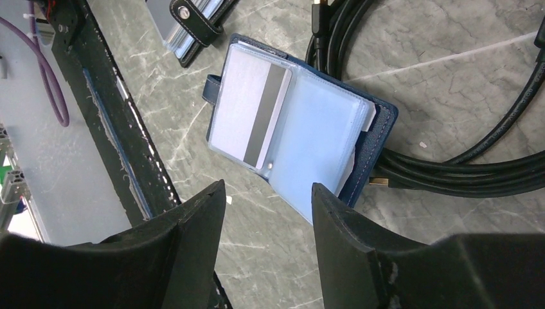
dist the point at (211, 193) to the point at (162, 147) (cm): 23.5
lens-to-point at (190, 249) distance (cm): 8.9
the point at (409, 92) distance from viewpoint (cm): 17.4
